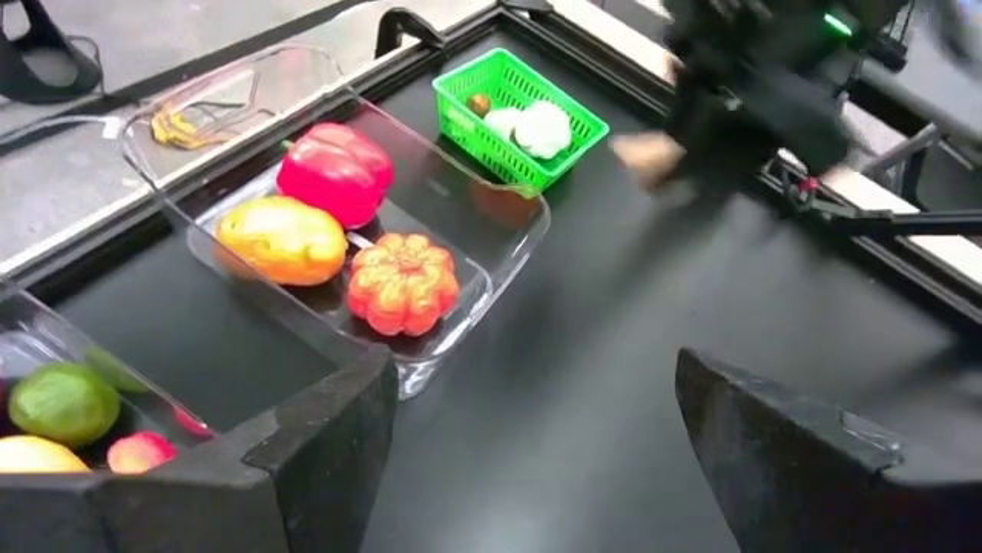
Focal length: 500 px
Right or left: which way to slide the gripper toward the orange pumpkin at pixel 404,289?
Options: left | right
left
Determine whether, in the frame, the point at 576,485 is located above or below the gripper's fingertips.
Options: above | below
below
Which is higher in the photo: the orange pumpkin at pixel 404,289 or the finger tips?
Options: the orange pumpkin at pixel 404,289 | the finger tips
the orange pumpkin at pixel 404,289
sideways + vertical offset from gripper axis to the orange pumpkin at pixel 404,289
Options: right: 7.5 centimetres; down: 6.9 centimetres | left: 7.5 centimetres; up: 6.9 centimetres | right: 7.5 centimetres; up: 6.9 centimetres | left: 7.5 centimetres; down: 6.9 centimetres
left: 7.5 centimetres; down: 6.9 centimetres
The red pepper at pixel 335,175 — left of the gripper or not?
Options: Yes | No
Yes
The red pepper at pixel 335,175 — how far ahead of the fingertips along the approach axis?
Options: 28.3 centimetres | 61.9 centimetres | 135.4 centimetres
28.3 centimetres
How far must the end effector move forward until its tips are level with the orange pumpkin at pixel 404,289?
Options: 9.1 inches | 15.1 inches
9.1 inches
